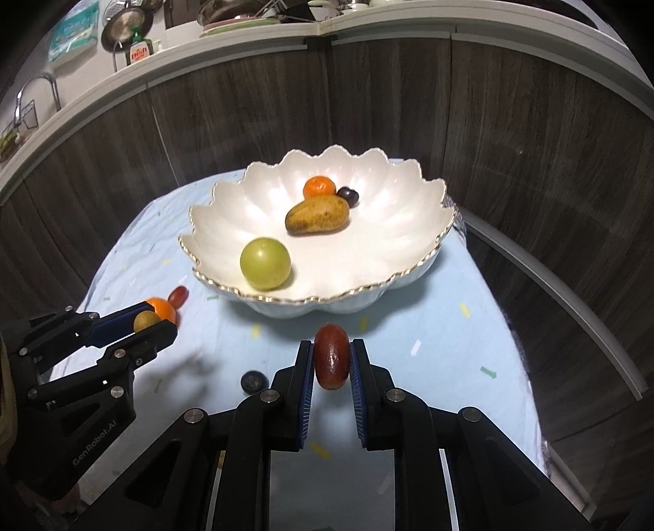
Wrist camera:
### How far is the spot at [397, 406] from where the picture was taken, in cm? Leave out the unit.
6.8

### Estimate depth: the spot at [443, 261]. Answer in cm. Leave out the unit.
24.9

### Which has the lower depth value, the spot at [392, 130] or the spot at [214, 368]?
spot at [214, 368]

